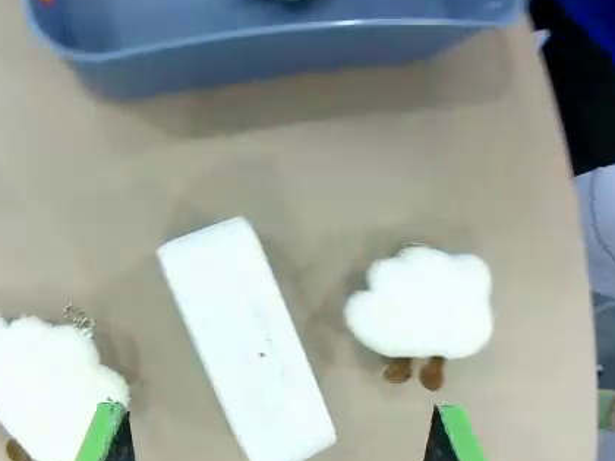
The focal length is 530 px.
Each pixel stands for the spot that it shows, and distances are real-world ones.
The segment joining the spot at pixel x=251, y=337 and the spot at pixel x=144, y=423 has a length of 0.11 m.
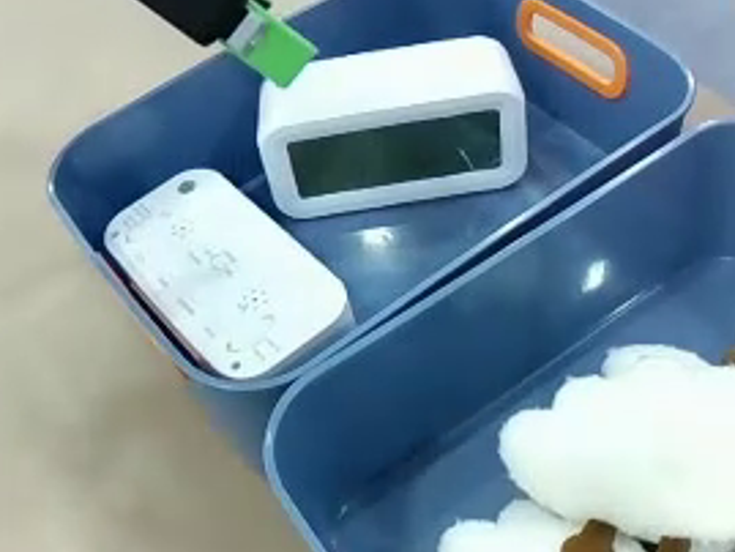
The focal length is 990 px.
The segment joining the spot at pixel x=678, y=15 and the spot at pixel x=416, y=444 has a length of 1.78 m.
